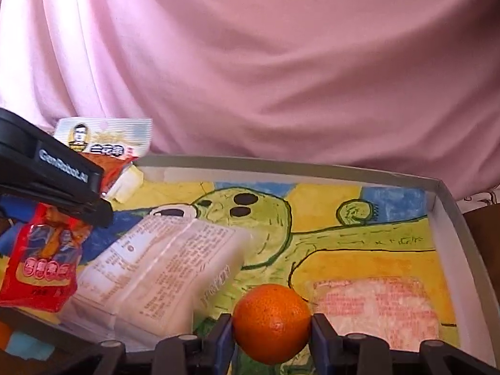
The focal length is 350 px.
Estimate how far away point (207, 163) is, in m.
0.372
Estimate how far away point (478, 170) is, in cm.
33.0
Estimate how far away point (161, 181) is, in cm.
38.7
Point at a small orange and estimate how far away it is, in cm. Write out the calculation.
Position in the image: (271, 317)
Edge pixels: (246, 293), (297, 353)
Size in the image = √((297 − 246)² + (353 − 293)²) = 79 px
True size ≈ 3.1 cm
Distance from the camera = focal length × true size ÷ size in the image = 350 × 3.1 ÷ 79 = 13.7 cm
